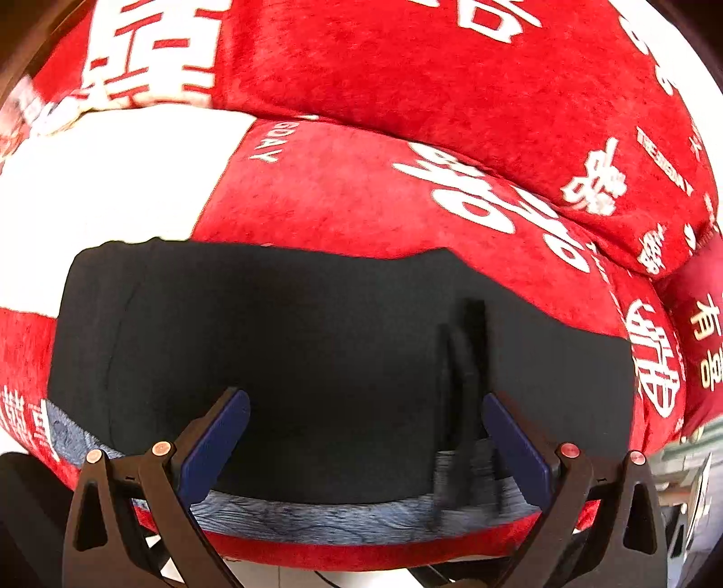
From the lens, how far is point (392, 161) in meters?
0.318

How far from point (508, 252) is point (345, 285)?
0.214 m

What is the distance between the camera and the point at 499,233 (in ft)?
0.978

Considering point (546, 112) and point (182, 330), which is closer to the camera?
point (182, 330)

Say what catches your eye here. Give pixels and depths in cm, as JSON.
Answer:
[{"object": "red bed cover", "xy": [362, 195], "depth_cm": 26.0}, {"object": "black pants", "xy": [316, 335], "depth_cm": 15.6}, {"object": "folded red quilt", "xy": [452, 82], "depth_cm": 26.8}, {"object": "grey-blue heathered waistband", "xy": [326, 516], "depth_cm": 11.7}]

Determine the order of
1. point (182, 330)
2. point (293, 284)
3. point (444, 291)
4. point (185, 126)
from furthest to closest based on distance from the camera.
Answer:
point (185, 126) → point (444, 291) → point (293, 284) → point (182, 330)

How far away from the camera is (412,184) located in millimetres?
297

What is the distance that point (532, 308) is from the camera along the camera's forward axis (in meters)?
0.193

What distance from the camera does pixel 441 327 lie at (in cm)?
17.5

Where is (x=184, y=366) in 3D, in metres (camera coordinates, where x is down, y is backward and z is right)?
(0.032, -0.127, -0.098)

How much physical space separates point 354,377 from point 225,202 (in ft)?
0.623

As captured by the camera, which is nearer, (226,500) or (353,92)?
(226,500)

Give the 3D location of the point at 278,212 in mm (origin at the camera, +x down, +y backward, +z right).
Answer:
(-82, -220, -73)

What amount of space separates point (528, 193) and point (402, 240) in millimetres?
347

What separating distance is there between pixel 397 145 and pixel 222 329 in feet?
1.146

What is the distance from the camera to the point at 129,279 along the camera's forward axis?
0.438ft

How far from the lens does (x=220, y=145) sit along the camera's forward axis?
25.9 cm

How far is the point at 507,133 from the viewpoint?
31.8cm
